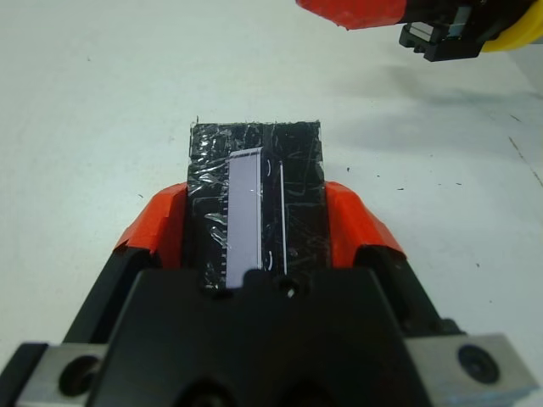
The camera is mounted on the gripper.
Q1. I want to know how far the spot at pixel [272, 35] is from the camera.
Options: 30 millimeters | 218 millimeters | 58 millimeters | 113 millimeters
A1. 218 millimeters

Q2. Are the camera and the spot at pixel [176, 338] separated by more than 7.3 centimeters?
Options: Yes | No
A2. No

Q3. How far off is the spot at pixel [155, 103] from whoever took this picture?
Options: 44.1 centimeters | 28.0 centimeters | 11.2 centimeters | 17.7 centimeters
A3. 17.7 centimeters

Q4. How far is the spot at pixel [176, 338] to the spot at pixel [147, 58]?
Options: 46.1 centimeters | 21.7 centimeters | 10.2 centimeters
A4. 21.7 centimeters

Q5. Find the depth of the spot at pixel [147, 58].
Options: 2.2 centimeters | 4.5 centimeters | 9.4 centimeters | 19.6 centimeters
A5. 19.6 centimeters

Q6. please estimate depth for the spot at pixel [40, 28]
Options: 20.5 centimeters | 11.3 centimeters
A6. 20.5 centimeters

